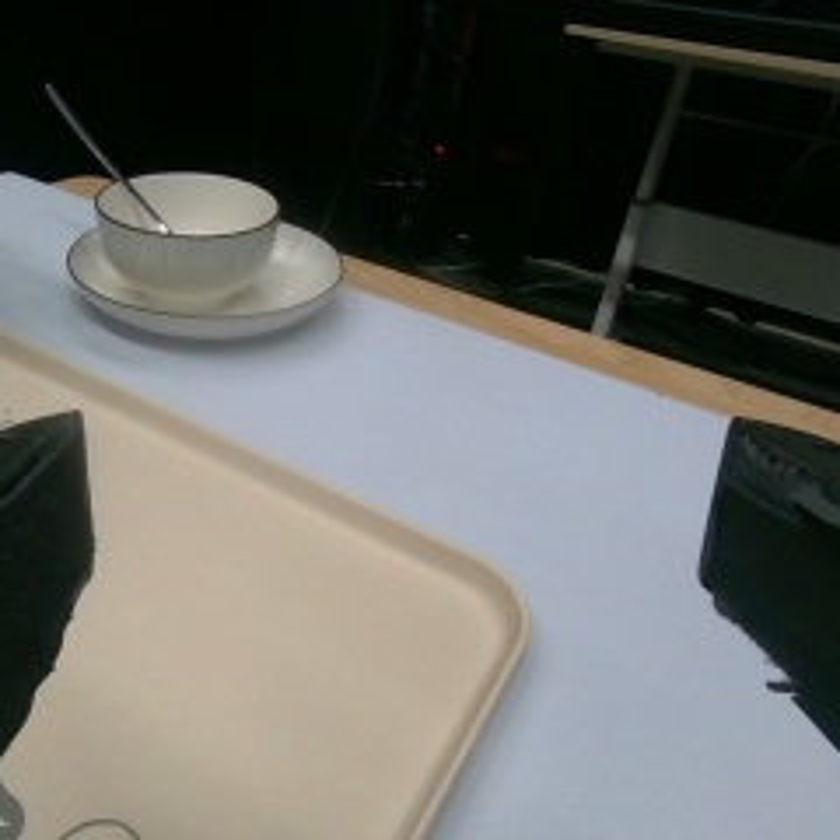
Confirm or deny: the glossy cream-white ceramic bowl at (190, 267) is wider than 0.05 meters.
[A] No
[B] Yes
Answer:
B
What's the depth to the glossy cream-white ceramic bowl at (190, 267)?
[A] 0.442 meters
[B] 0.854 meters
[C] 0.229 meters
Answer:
A
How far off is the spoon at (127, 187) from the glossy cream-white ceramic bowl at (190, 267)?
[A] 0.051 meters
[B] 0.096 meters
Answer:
B
